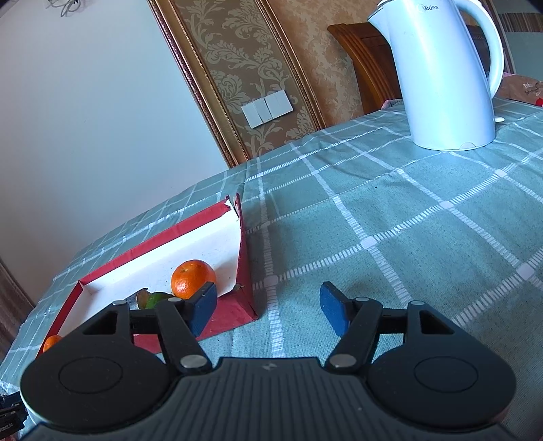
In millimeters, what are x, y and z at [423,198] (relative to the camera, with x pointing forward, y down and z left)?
(221, -29, -156)

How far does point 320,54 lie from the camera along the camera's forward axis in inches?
34.34

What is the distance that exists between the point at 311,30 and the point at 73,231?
131.1 centimetres

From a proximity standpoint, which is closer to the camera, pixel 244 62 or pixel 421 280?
pixel 421 280

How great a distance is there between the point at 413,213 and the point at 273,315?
0.513 ft

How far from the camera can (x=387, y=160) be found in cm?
32.7

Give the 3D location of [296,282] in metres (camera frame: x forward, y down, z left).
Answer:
(0.207, 0.046, -0.023)

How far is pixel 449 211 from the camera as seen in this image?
0.616 feet

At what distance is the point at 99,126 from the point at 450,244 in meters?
1.041

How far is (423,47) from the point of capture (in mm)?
220

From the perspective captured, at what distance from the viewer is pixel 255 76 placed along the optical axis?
0.793 metres

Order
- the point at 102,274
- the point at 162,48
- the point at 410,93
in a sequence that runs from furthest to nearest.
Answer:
the point at 162,48
the point at 102,274
the point at 410,93

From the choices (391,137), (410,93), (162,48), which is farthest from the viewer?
(162,48)

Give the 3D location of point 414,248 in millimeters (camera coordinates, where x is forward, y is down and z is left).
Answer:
(176, 17, -115)

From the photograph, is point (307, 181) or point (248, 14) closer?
point (307, 181)

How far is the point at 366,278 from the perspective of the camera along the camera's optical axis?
17.7 centimetres

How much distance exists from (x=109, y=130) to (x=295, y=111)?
0.700m

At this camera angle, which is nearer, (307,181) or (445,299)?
(445,299)

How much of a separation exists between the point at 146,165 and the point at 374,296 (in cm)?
90.1

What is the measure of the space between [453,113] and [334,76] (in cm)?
84.1

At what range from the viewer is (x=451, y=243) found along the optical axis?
16.0 centimetres

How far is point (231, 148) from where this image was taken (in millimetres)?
853

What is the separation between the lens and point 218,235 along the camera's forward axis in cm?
33.3
